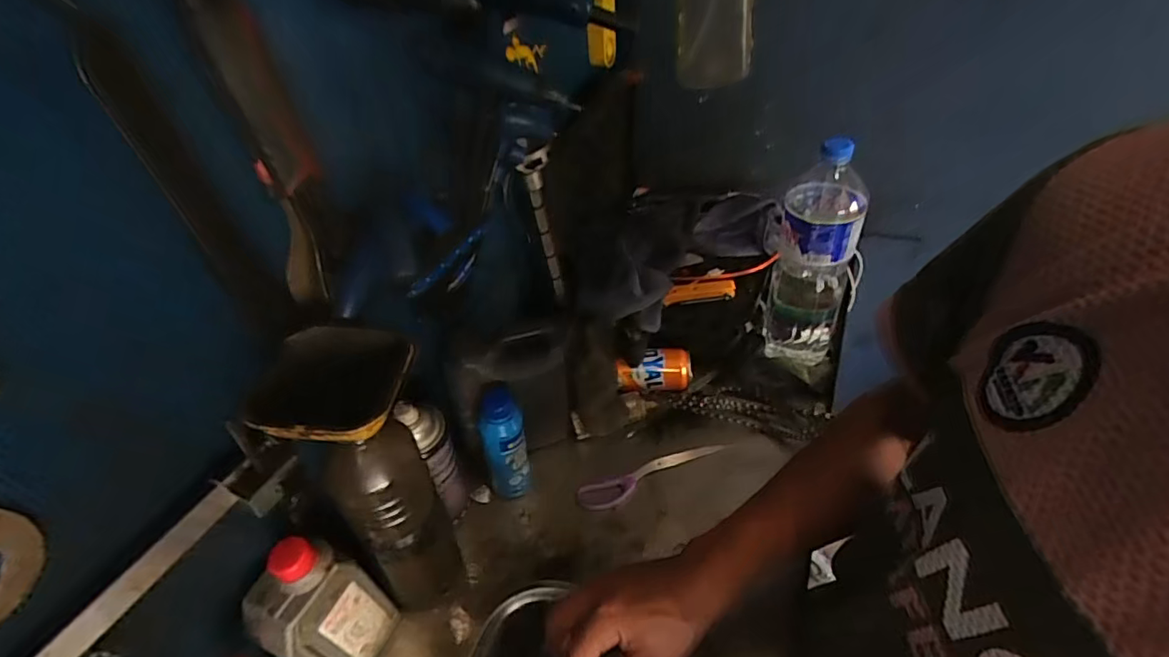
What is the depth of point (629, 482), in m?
0.641
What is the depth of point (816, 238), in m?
0.624
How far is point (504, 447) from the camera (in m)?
0.575
